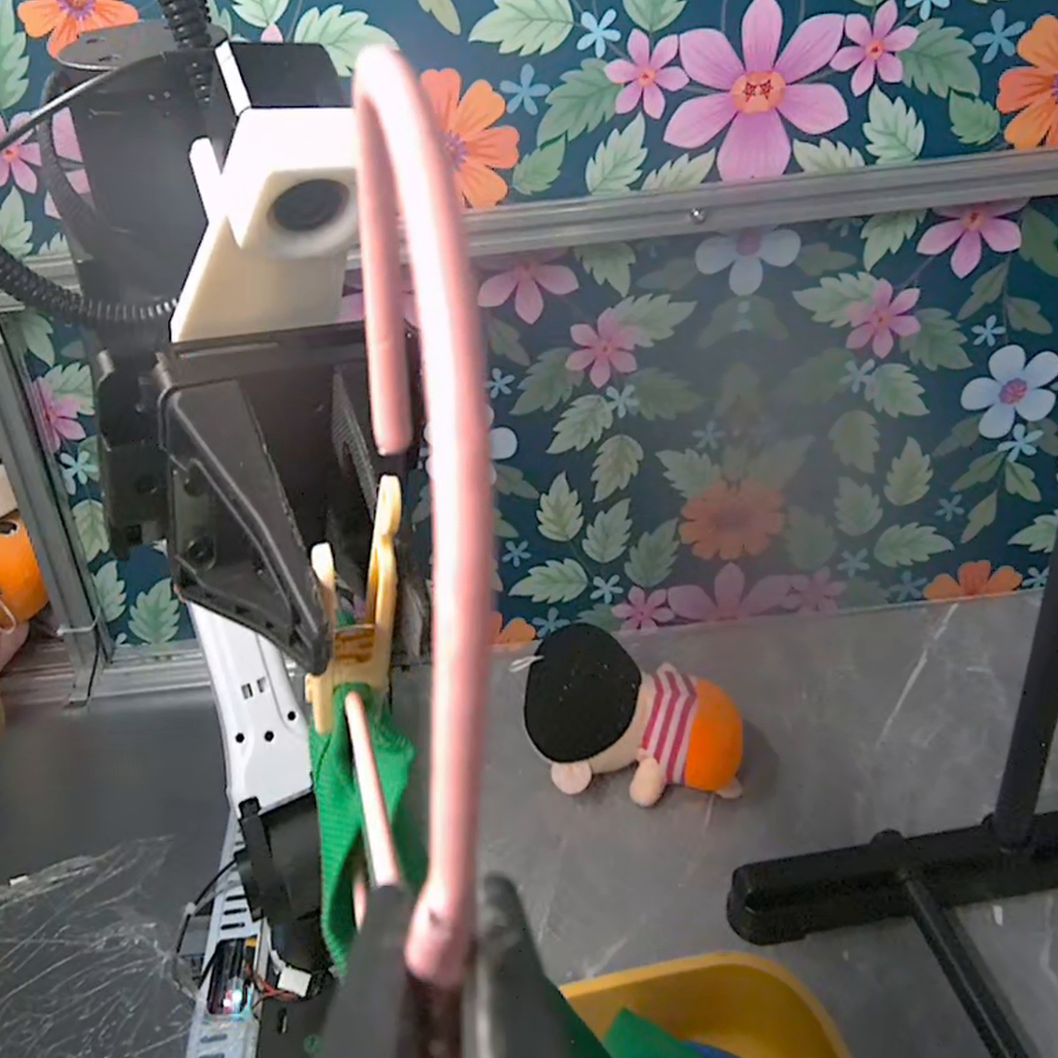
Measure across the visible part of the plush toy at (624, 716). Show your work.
Actual size ~ 16.9 cm
Edges: (526, 700), (743, 737)
Size in the image = sqrt((743 - 526)**2 + (737 - 700)**2) = 220 px
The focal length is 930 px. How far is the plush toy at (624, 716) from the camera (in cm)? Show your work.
Distance from the camera = focal length * actual size / size in the image = 930 * 16.9 / 220 = 71.4 cm
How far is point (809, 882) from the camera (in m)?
0.640
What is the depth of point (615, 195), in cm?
76.2
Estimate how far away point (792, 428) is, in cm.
88.1
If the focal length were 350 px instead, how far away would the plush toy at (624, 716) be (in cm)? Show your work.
Distance from the camera = focal length * actual size / size in the image = 350 * 16.9 / 220 = 26.9 cm
